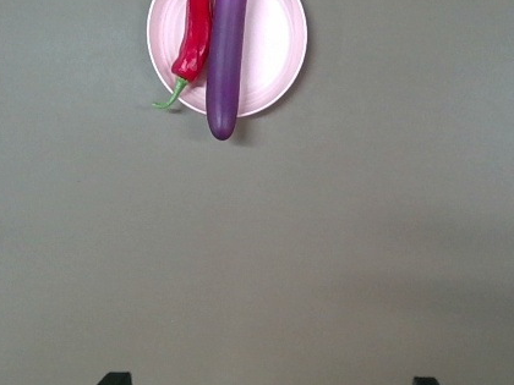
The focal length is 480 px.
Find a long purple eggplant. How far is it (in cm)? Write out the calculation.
Location: (223, 73)
Opposite edges: (212, 31), (243, 34)
Size in the image = sqrt((243 - 212)^2 + (34 - 31)^2) = 31 px
True size ≈ 3.5 cm
Distance = focal length * true size / size in the image = 480 * 3.5 / 31 = 54.2 cm
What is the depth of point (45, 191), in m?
0.649
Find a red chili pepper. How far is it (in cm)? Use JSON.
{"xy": [193, 49], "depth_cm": 56.4}
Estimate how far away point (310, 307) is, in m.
0.676
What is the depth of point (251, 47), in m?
0.600
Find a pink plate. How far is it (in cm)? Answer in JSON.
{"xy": [275, 27], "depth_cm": 59.3}
